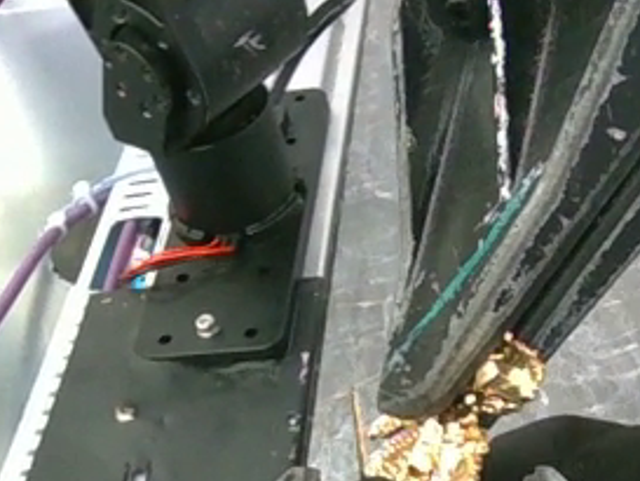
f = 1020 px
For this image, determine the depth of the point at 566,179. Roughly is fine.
Roughly 6 in.
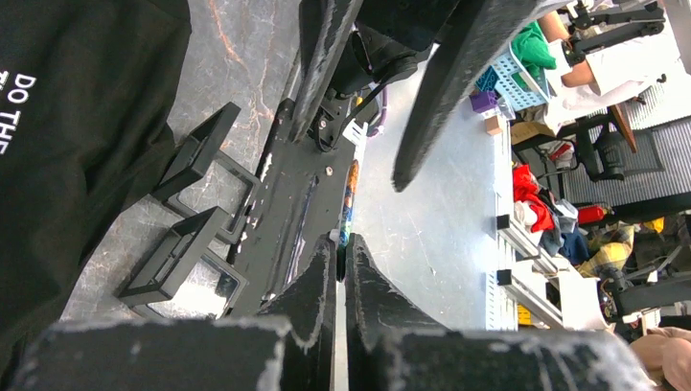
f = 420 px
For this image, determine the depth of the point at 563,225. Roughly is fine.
Roughly 49 in.
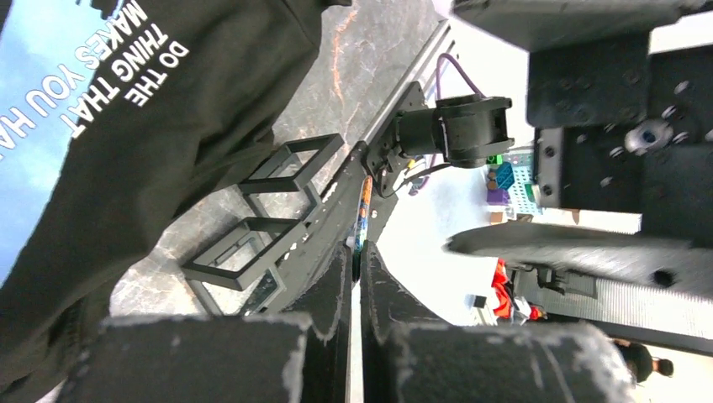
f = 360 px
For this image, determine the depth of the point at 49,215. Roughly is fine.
Roughly 8 in.
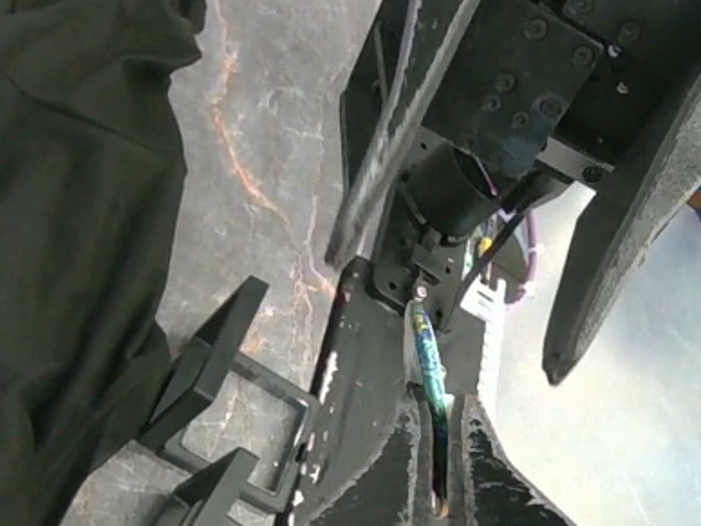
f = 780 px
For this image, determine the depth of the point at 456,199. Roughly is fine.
Roughly 21 in.
